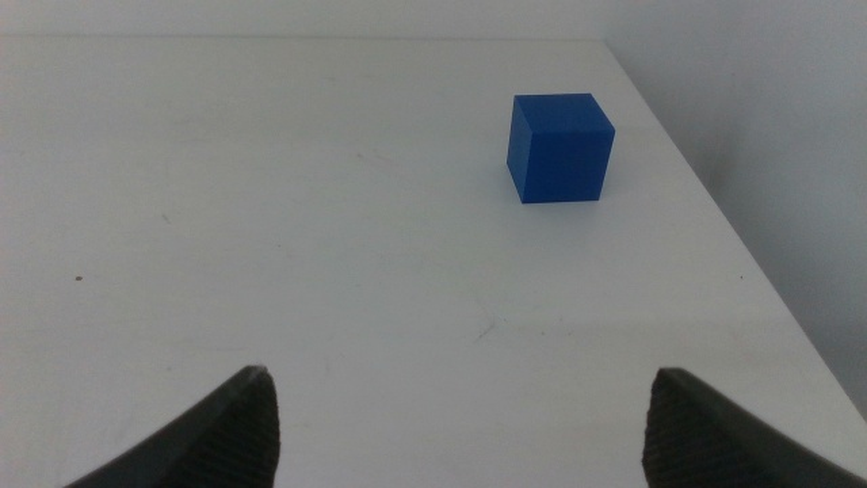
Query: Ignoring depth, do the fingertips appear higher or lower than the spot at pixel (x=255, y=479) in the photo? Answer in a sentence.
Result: The fingertips are higher in the photo.
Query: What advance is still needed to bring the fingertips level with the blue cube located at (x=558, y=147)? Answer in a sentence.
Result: The blue cube located at (x=558, y=147) lies ahead of the gripper tips, along the gripper axis, by 25.7 centimeters.
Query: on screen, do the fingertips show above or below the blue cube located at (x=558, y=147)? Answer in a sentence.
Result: In the shot, the fingertips are below the blue cube located at (x=558, y=147).
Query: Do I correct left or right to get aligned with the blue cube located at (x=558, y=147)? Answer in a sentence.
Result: To center on the blue cube located at (x=558, y=147), the arm must translate right.
